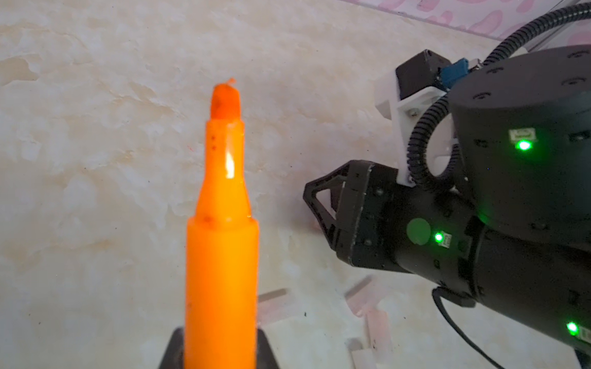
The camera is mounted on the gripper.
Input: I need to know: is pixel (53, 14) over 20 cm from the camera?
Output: yes
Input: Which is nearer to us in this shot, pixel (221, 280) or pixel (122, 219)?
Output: Pixel (221, 280) is nearer the lens.
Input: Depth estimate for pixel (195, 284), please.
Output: 6.6 cm from the camera.
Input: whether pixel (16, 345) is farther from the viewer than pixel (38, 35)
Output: no
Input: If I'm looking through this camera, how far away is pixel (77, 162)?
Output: Approximately 24.9 cm.
